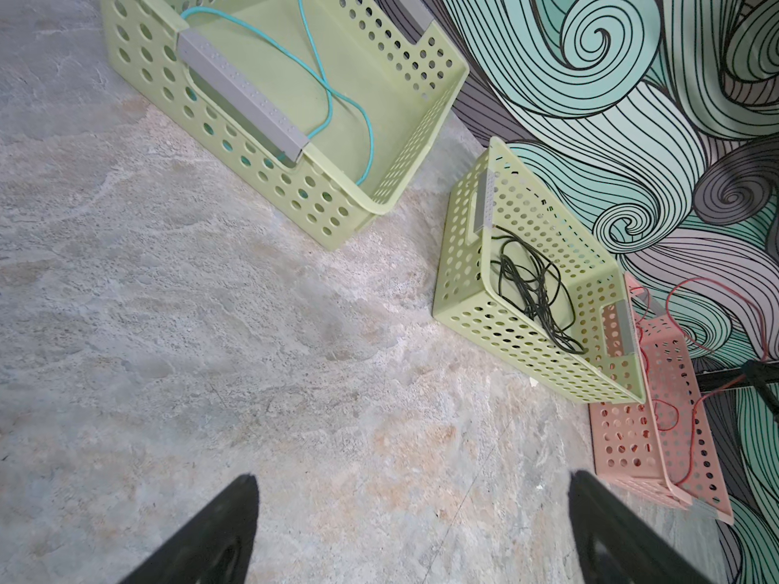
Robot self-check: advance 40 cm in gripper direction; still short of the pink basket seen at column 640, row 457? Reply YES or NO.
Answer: NO.
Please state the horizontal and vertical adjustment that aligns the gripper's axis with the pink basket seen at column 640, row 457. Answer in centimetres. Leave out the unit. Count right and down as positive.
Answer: 27.5, 24.8
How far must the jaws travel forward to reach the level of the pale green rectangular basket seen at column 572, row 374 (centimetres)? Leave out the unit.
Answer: 23.0
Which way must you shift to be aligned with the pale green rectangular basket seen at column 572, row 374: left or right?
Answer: right
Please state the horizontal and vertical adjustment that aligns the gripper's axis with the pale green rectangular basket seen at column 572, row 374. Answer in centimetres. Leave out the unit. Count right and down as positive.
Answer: 18.1, 14.9
